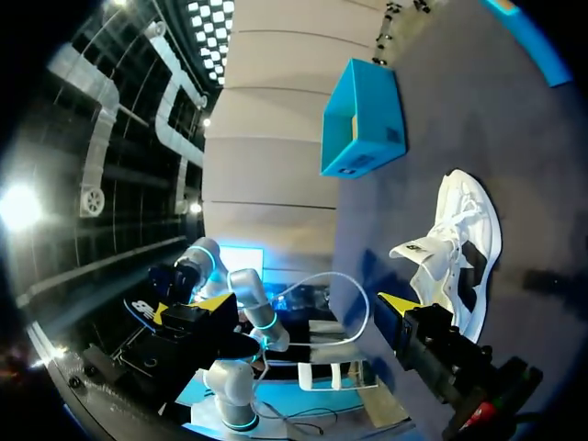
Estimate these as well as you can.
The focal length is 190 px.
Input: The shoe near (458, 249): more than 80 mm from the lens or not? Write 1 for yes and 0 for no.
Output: 1
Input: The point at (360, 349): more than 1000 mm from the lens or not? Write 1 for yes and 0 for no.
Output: 0
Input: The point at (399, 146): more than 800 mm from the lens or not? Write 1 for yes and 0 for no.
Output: 0
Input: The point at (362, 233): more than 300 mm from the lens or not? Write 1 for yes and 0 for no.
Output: 1
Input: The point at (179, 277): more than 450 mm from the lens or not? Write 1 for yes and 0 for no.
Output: 0
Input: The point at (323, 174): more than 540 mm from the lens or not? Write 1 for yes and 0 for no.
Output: 1
